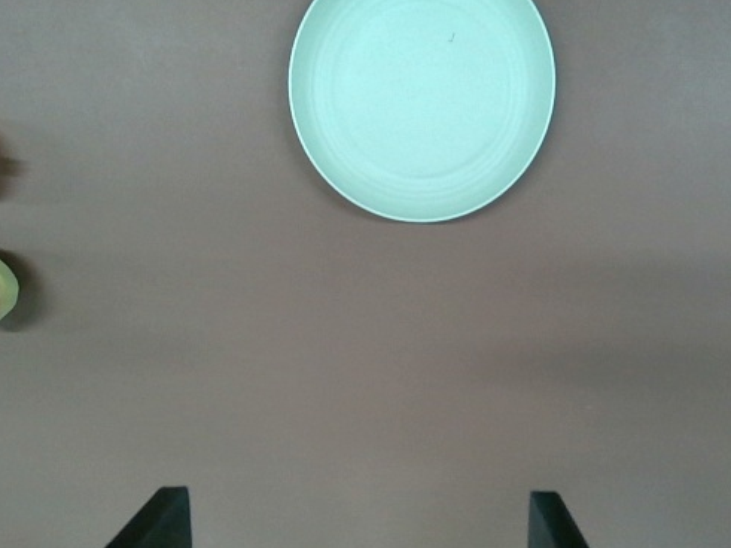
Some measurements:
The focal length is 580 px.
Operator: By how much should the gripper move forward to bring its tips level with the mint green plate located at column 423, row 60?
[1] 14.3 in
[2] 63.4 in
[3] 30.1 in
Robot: 1
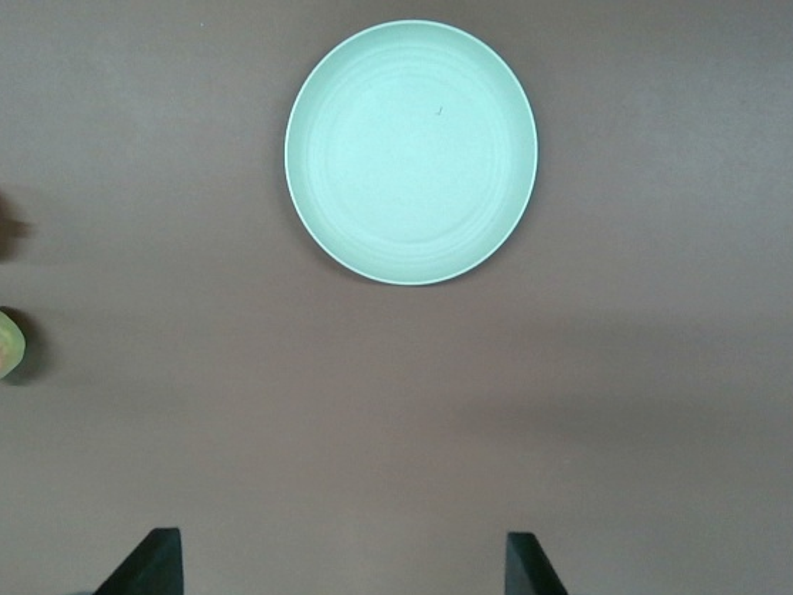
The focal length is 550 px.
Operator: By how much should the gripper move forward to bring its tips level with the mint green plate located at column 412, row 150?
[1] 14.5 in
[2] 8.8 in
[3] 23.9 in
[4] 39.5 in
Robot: 1
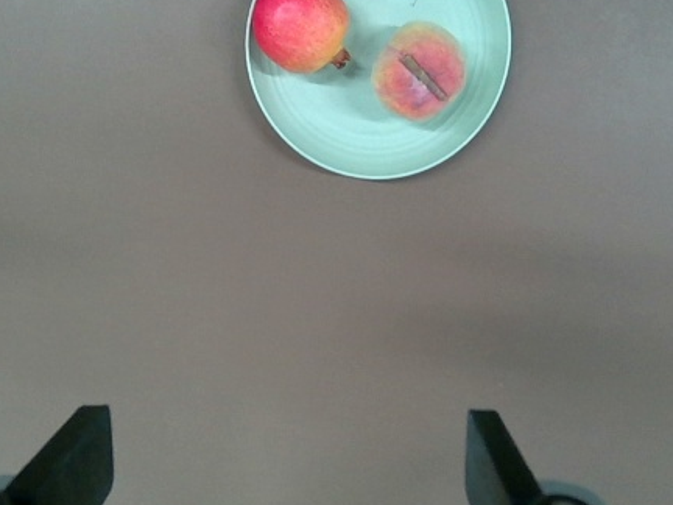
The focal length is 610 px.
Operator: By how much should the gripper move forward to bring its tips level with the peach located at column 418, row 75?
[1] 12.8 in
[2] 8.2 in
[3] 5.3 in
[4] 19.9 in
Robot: 1
